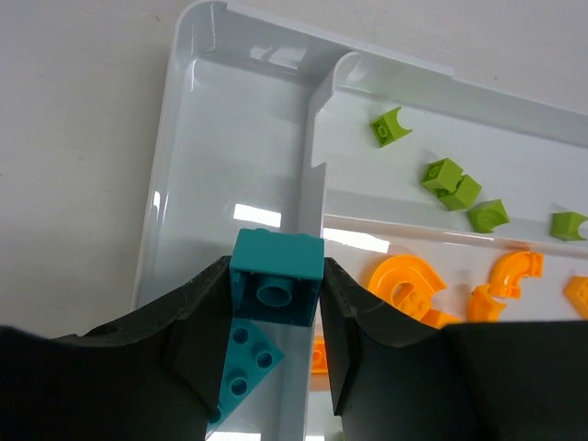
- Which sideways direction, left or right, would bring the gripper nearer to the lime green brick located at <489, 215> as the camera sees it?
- right
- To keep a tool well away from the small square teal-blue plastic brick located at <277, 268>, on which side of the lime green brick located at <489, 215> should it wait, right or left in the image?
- right
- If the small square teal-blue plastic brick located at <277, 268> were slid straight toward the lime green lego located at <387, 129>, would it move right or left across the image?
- right
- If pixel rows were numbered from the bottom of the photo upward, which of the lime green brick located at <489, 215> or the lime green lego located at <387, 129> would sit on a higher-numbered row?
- the lime green lego
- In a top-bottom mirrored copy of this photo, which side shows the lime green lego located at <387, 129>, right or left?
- right
